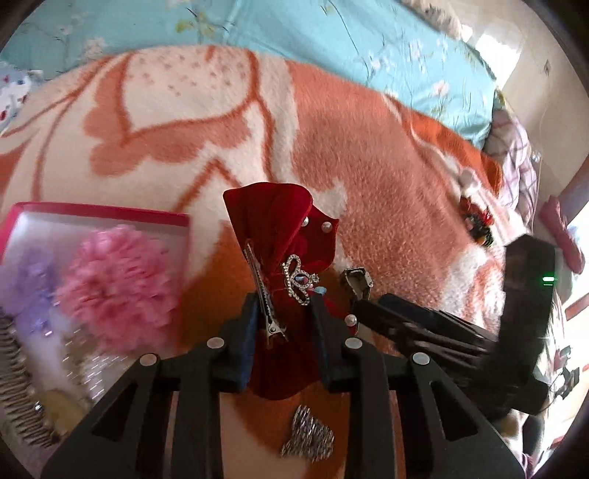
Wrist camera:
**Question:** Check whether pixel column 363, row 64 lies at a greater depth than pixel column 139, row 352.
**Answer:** Yep

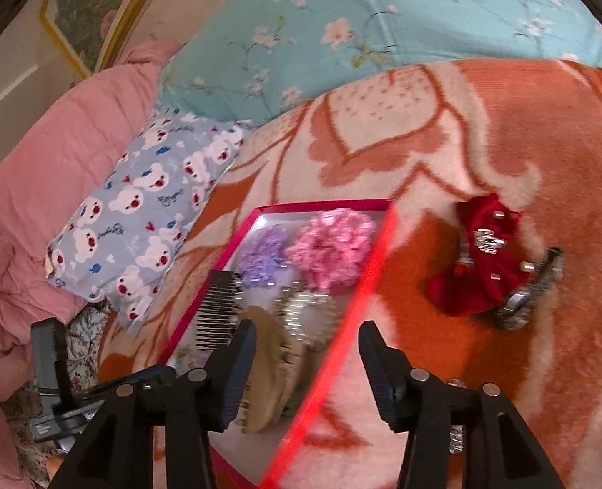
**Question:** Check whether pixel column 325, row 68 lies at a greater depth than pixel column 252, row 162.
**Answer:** Nope

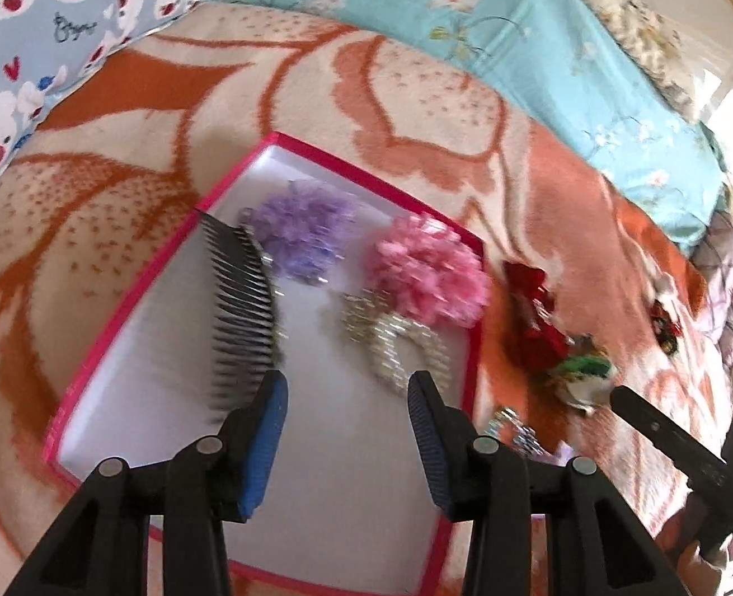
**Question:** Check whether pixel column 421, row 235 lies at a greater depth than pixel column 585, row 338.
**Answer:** Nope

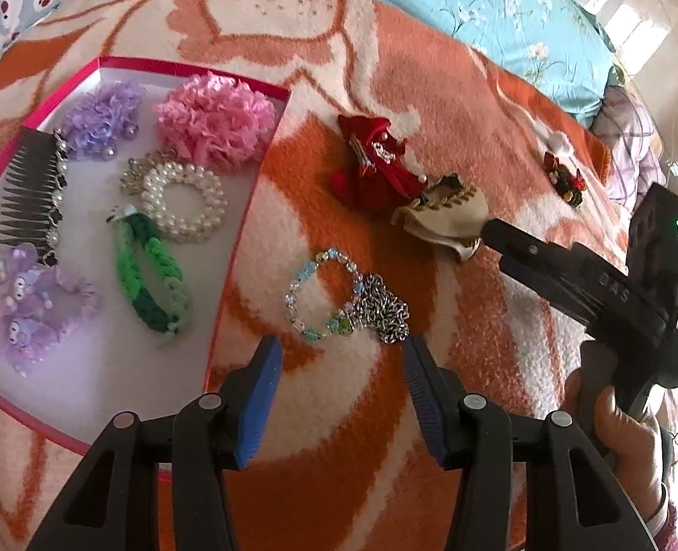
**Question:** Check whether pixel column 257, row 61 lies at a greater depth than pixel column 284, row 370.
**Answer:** Yep

